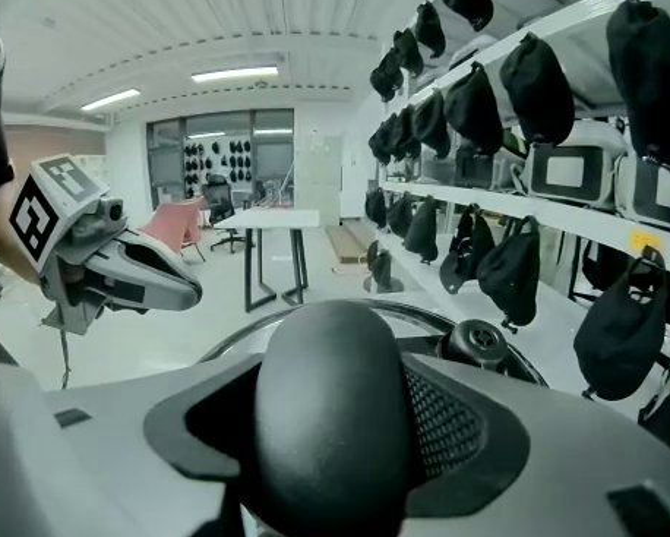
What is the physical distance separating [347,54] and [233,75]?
5.333 feet

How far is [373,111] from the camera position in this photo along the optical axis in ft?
12.100

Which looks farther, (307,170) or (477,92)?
(307,170)

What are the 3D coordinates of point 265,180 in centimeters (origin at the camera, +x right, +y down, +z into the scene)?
(-146.5, -183.4, 430.5)

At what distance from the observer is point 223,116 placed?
146.17 inches

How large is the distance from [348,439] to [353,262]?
2665 mm

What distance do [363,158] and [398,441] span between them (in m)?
4.488

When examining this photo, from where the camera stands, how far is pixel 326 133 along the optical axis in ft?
12.483

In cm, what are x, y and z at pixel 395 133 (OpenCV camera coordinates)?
(29.0, -62.7, 91.0)

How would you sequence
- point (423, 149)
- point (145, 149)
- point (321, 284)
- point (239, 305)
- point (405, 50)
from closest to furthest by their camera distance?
point (405, 50), point (423, 149), point (239, 305), point (321, 284), point (145, 149)

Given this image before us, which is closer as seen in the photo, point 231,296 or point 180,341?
point 180,341

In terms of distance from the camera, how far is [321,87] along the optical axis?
3.514 metres

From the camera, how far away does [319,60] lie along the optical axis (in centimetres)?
250.1

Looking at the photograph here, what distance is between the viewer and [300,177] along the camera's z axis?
154.12 inches

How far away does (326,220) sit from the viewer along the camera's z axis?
4.203 m

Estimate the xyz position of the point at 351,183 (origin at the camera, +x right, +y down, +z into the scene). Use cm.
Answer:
(32.9, -162.9, 405.6)

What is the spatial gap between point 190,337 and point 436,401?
1792 mm

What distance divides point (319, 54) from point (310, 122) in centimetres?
144.7

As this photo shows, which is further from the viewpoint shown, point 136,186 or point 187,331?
point 136,186

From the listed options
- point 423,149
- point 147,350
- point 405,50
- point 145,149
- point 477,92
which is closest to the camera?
point 477,92

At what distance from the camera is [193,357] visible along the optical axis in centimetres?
125.7

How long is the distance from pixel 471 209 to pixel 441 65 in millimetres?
828

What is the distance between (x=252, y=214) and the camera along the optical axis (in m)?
1.767
